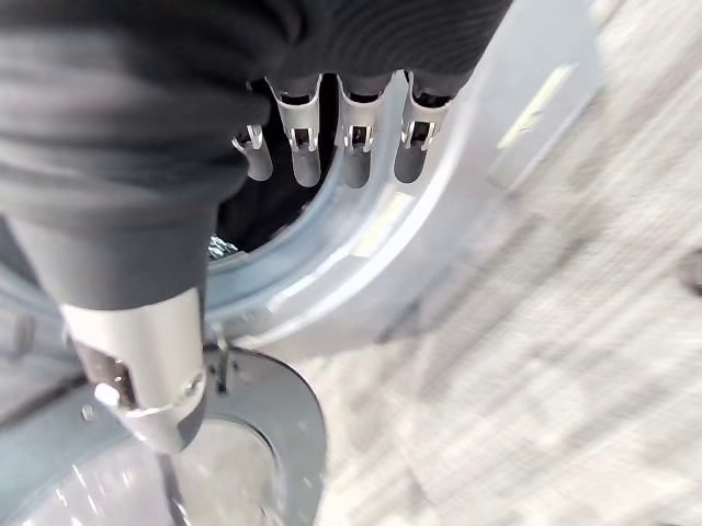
If you measured from the camera, would point (542, 432) or point (255, 422) be closer?
=> point (255, 422)
Give me the depth of point (523, 109). I need it in mm. Leave out the unit.
=> 404
Camera distance of point (580, 316) (mm)? Leave out the unit.
=> 455
How far off is point (86, 198) from whoever took this picture (mm)? Leave out the unit.
=> 50
Please report the distance between the lens and point (215, 367). I need it in mm. Leave out the unit.
=> 371
In the actual world, point (523, 109) is how far from point (215, 367) (mm)? Leave out the unit.
=> 458
how about point (636, 369), is it farther than 250 millimeters from the camera
=> yes
